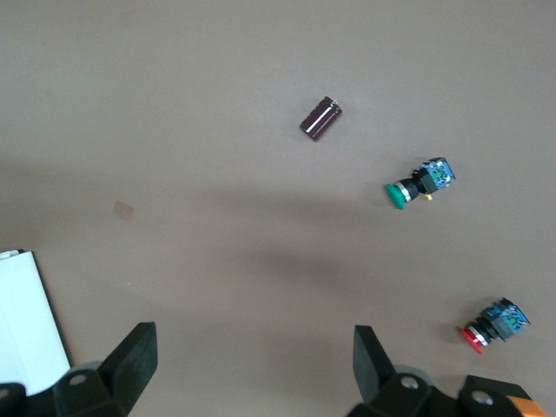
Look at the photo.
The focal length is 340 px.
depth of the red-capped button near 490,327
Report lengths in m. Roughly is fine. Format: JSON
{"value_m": 0.45}

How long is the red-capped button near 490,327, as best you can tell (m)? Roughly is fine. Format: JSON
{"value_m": 0.08}

